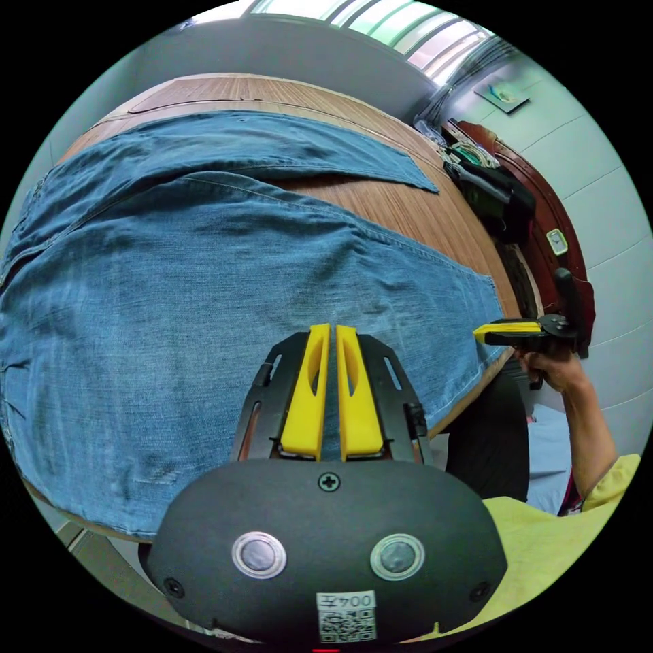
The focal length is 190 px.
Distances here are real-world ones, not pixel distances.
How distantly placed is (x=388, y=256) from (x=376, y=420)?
211mm

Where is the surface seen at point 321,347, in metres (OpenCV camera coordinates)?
(-0.005, 0.008, 0.110)

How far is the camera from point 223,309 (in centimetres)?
13.3

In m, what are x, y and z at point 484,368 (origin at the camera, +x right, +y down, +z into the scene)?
(0.265, 0.060, 0.265)

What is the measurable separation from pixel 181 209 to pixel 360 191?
248mm

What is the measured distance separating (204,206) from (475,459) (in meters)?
0.57

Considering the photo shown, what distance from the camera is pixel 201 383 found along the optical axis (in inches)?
4.44

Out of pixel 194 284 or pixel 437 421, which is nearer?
pixel 194 284

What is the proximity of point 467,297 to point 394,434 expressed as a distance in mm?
343

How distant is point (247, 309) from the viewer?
14.1 centimetres

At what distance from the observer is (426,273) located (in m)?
0.25

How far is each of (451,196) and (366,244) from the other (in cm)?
65.2

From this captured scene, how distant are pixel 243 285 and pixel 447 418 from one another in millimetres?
279

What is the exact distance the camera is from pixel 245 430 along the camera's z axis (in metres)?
0.07

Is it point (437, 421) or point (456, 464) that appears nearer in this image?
point (437, 421)

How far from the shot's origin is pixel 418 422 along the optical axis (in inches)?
2.73

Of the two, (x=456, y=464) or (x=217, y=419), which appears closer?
(x=217, y=419)

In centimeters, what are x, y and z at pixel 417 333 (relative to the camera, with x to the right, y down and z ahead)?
(10.2, 0.0, 21.3)

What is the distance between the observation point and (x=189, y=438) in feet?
0.32

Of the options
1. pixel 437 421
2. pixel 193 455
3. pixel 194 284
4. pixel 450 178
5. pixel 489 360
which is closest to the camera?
pixel 193 455

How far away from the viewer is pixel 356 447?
0.200 feet

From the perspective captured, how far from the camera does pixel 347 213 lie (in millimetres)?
211

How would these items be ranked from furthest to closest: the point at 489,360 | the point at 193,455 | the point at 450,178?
the point at 450,178 → the point at 489,360 → the point at 193,455
